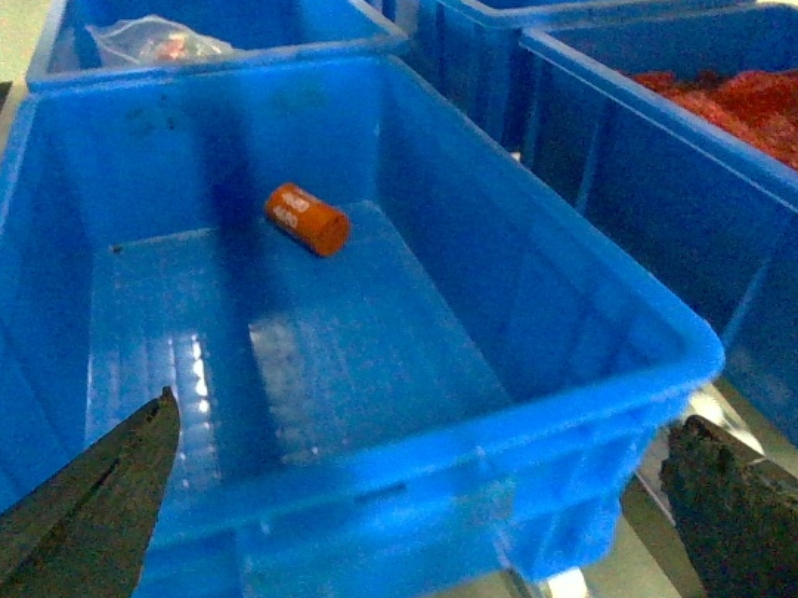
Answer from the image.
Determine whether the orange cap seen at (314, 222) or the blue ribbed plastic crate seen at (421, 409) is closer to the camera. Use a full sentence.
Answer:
Comparing the orange cap seen at (314, 222) and the blue ribbed plastic crate seen at (421, 409), the smaller distance from the camera belongs to the blue ribbed plastic crate.
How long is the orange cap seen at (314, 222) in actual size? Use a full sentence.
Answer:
Physically, the orange cap seen at (314, 222) is about 8.7 cm in length.
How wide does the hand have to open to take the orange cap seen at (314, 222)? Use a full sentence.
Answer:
The orange cap seen at (314, 222) is roughly 4.1 cm across.
